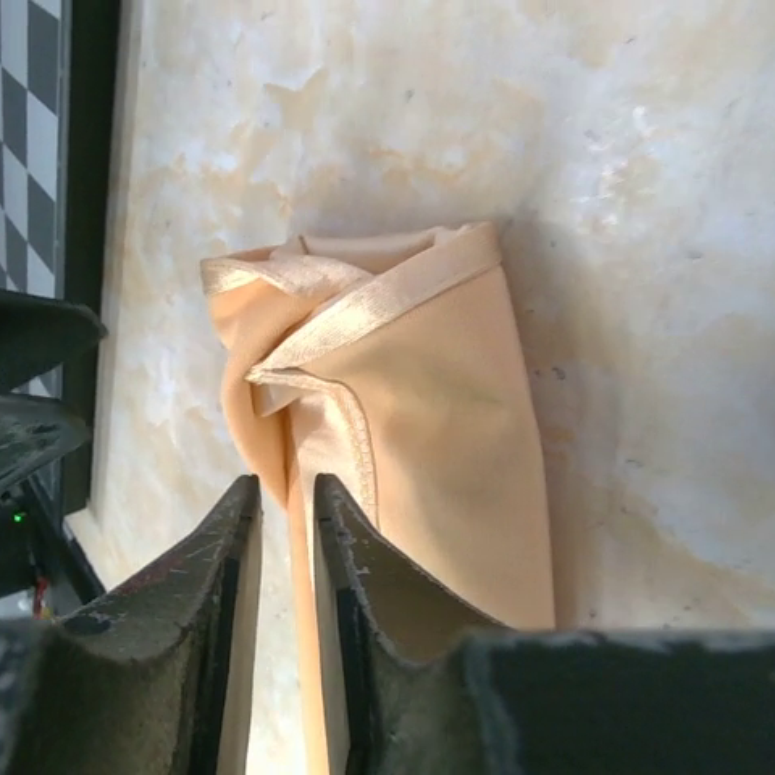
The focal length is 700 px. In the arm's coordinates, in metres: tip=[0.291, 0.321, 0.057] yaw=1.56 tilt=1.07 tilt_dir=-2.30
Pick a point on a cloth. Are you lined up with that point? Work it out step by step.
Cloth: pixel (373, 396)
Where the gripper would land if lowered vertically: (427, 450)
Error right in the picture: about 0.012 m, after correcting for the viewing angle (in raw pixels, the point is left of the landing spot)
Error up in the picture: about 0.020 m
Picture right, in the arm's axes = (cos(yaw), sin(yaw)) = (cos(1.56), sin(1.56)) = (0.011, 1.000)
Picture up, in the arm's axes = (-sin(yaw), cos(yaw)) = (-1.000, 0.011)
Move = error right * picture right + error up * picture up = 0.012 * (0.011, 1.000) + 0.020 * (-1.000, 0.011) = (-0.020, 0.012) m
Target = tip + move = (0.291, 0.321) + (-0.020, 0.012) = (0.271, 0.333) m
Length of the move = sqrt((-0.020)^2 + 0.012^2) = 0.023 m
Lined up (within 0.02 m)? 0.023 >= 0.02, so no
